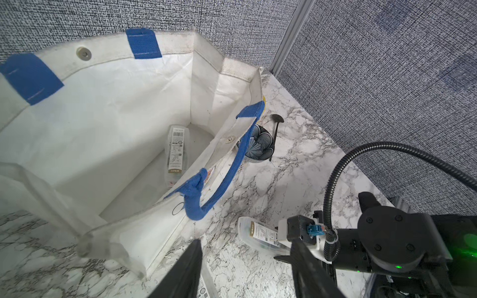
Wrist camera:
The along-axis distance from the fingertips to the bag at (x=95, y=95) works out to 181 millimeters.
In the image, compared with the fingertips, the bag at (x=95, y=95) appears higher.
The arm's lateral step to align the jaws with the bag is 209 millimeters to the left.
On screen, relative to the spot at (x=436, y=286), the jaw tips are higher.
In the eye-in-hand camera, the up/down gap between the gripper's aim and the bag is 48 millimeters up.
